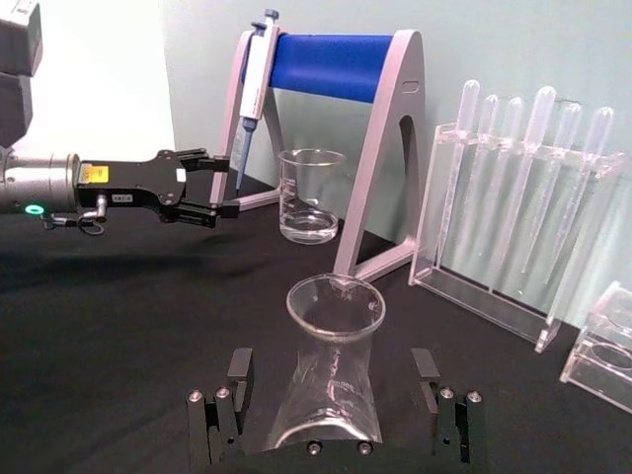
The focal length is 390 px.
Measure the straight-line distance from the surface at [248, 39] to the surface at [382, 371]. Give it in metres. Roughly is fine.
0.45
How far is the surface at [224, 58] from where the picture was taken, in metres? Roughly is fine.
0.79
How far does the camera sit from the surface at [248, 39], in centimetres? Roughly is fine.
52
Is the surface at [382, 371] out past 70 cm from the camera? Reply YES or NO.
NO
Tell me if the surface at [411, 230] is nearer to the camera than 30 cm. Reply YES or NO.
NO
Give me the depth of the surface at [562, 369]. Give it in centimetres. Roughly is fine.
34
